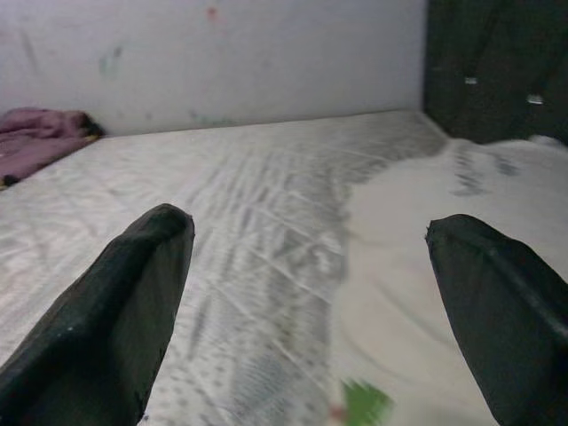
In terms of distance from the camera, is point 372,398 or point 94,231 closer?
point 372,398

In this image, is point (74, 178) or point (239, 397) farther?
point (74, 178)

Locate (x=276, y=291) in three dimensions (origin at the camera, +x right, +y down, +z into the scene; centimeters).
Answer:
(-1.1, 12.2, 53.1)

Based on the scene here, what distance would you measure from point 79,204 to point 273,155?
0.52m

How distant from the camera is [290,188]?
83.8 cm

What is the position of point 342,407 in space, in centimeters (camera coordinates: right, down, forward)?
(4.1, 14.2, 25.7)

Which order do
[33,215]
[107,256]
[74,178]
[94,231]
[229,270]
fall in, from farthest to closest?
1. [74,178]
2. [33,215]
3. [94,231]
4. [229,270]
5. [107,256]

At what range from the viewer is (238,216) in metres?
0.74

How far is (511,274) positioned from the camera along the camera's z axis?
69 mm

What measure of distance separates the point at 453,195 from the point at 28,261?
73.9 centimetres

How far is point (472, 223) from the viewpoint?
9.0cm

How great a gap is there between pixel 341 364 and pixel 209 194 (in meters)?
0.63

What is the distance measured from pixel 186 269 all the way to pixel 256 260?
51.0 centimetres

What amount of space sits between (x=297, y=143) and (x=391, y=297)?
0.87m

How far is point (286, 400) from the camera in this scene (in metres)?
0.38

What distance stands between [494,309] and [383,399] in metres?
0.19

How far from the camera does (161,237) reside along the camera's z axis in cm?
7.7

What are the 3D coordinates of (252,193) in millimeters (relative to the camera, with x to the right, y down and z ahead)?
(-73, -34, 836)

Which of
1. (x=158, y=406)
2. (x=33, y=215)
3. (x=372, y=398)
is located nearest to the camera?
(x=372, y=398)

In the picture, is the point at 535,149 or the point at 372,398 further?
the point at 535,149

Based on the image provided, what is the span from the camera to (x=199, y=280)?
0.57 meters

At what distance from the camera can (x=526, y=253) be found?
0.07 meters

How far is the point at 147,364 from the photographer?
0.238 feet
